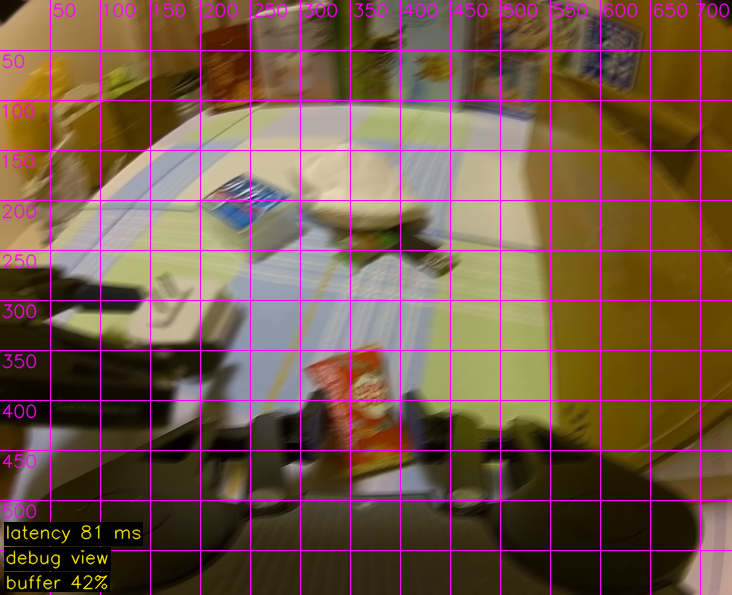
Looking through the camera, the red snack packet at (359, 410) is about 14 centimeters away.
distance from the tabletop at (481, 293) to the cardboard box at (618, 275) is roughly 11 centimeters
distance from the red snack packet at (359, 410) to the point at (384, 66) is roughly 51 centimeters
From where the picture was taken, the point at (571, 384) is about 15 centimeters away.
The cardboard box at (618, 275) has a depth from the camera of 11 centimeters.
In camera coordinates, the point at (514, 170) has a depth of 33 centimeters.
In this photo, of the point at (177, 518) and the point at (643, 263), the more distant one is the point at (643, 263).
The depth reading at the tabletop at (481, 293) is 22 centimeters.
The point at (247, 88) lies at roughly 49 centimeters from the camera.
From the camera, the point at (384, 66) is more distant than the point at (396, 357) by 23 centimeters.
